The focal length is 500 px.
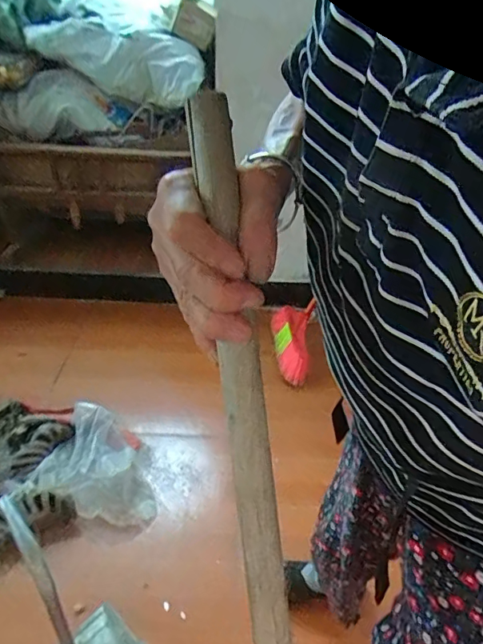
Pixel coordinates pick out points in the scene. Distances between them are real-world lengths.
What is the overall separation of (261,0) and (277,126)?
1.396 m

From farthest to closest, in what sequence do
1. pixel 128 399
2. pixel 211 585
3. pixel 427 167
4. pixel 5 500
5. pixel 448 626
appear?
pixel 128 399 > pixel 211 585 > pixel 5 500 > pixel 448 626 > pixel 427 167

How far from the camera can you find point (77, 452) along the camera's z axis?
1.299m

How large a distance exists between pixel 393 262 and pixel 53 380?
1.515 m

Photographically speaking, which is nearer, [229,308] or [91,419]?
[229,308]

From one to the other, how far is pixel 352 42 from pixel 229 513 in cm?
118.0

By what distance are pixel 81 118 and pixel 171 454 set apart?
1.156 metres

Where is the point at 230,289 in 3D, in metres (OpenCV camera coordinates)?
(-0.006, -0.017, 0.265)

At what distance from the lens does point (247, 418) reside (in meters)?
0.286

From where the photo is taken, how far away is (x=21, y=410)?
56.55 inches

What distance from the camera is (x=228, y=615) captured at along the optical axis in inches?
41.03

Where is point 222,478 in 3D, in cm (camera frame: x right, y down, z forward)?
(-5.0, 41.8, 133.5)

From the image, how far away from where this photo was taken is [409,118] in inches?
8.17

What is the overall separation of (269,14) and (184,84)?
350 mm

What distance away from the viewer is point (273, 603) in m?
0.303

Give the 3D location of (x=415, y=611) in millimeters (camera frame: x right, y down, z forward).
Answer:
(165, 274, 470)

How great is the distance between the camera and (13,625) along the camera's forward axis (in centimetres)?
101.3

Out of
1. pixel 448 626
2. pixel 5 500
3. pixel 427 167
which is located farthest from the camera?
pixel 5 500

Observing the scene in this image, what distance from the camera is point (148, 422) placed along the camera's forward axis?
149.4 cm

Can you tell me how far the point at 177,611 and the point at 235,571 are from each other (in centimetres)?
15.1

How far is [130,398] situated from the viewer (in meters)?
1.596

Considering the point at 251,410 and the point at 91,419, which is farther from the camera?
the point at 91,419

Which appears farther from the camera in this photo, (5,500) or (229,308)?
(5,500)
